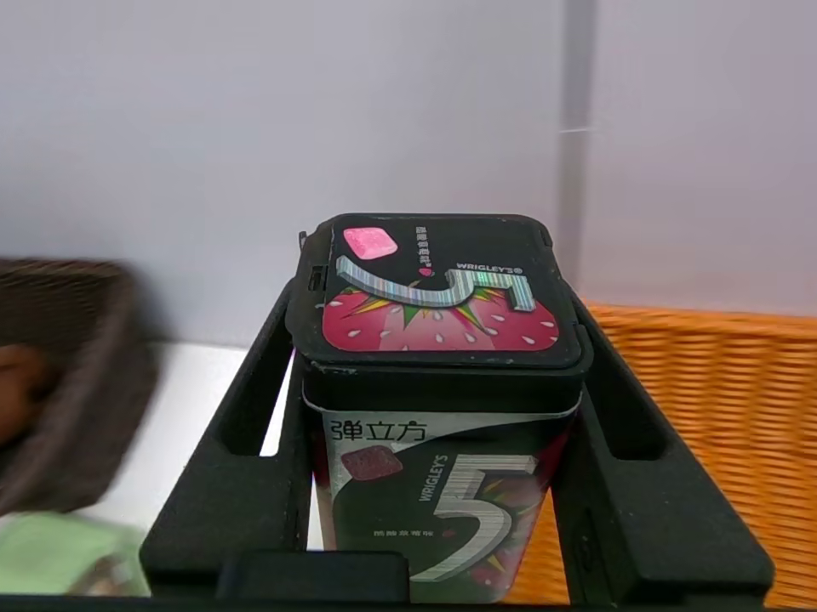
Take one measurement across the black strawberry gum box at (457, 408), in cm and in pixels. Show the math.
Physical span ≈ 4.1 cm
Endpoints: (310, 407), (574, 409)
Span in pixels = sqrt((574 - 310)^2 + (409 - 407)^2) = 264 px
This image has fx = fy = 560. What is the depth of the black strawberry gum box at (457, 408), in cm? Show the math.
Distance from the camera = focal length * physical span / span in pixels = 560 * 4.1 / 264 = 8.7 cm
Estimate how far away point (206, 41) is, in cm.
25.2
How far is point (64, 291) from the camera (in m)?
0.44
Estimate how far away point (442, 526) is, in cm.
10.6
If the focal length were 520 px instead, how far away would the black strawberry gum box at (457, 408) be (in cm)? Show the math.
Distance from the camera = focal length * physical span / span in pixels = 520 * 4.1 / 264 = 8.1 cm
